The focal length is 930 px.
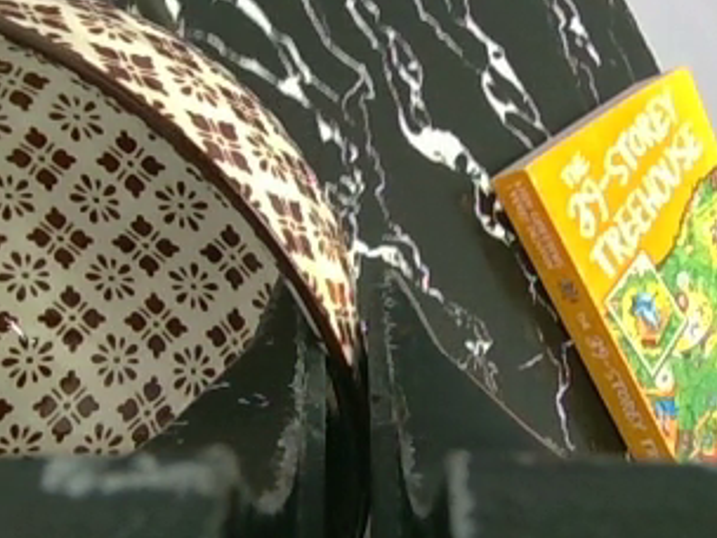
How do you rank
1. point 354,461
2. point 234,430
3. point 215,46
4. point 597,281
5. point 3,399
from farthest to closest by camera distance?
point 597,281 > point 215,46 > point 3,399 > point 354,461 > point 234,430

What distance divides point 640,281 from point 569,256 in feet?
0.138

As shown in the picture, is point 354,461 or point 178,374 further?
point 178,374

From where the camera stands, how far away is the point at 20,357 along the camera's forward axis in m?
0.167

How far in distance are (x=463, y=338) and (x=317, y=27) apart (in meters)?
0.132

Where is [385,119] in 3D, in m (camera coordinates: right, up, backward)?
(0.011, 0.059, -0.360)

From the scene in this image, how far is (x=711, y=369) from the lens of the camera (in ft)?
1.347

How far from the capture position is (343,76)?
35.1 centimetres

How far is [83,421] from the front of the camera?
16.8 cm

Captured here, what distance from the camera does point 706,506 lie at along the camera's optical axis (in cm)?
3.3

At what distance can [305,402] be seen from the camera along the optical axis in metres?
0.097

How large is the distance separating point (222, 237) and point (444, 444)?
7.7 cm

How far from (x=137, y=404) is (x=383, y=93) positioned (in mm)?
222

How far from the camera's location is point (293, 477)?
0.081 m

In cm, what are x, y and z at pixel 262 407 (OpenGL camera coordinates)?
(-0.9, -1.3, -9.3)

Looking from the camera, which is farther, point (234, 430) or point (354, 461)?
point (354, 461)

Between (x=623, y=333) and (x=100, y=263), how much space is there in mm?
268

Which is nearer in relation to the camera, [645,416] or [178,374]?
[178,374]

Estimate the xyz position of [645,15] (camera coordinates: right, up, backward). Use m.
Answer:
(0.158, 0.139, -0.495)

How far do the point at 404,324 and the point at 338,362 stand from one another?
0.043ft

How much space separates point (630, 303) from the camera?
15.30 inches

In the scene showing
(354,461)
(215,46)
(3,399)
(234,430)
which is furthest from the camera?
(215,46)

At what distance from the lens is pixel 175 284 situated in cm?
16.0
